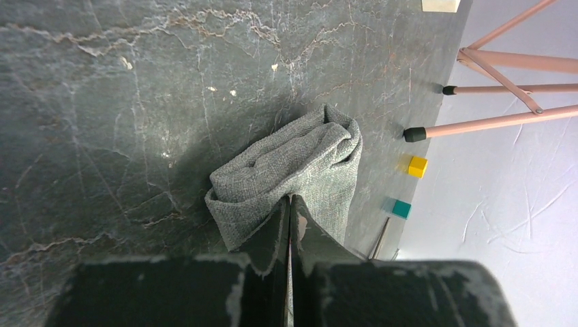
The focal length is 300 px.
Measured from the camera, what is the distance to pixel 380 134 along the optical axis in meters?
0.301

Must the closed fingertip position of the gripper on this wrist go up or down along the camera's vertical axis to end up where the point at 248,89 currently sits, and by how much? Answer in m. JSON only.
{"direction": "up", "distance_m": 0.048}

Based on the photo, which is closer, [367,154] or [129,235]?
[129,235]

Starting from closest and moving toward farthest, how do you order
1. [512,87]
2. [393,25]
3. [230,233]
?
[230,233]
[393,25]
[512,87]

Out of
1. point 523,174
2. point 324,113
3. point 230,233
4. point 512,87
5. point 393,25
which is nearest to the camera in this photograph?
point 230,233

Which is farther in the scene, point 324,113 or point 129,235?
point 324,113

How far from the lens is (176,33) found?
8.5 centimetres

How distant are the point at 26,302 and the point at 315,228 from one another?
0.079 meters

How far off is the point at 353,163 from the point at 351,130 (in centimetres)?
1.8

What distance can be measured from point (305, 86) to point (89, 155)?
104mm

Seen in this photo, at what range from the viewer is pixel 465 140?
0.676 meters

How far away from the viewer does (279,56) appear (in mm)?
127

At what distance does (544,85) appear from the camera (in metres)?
0.463

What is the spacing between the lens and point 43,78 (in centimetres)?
6.3

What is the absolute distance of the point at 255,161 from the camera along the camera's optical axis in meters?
0.127

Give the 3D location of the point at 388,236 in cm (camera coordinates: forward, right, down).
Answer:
(55.1, 17.7, 13.4)

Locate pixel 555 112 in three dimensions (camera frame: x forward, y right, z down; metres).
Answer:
(0.351, 0.315, -0.063)

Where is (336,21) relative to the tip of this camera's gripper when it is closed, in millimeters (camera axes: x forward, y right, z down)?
(10, 25, -96)

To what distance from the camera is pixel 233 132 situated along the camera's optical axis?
11.7 centimetres

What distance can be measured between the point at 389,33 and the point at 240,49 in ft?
0.567

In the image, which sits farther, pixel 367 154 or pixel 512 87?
pixel 512 87

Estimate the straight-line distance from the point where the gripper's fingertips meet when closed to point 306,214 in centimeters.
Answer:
3.6

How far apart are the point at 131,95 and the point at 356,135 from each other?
0.104 m

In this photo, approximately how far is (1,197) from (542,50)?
2.659 ft

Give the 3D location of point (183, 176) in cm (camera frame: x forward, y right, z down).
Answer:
(10.2, -3.8, 0.4)

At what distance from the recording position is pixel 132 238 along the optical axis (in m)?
0.092

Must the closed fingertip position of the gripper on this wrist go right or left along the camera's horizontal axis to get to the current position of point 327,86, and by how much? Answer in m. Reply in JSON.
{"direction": "right", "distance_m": 0.022}
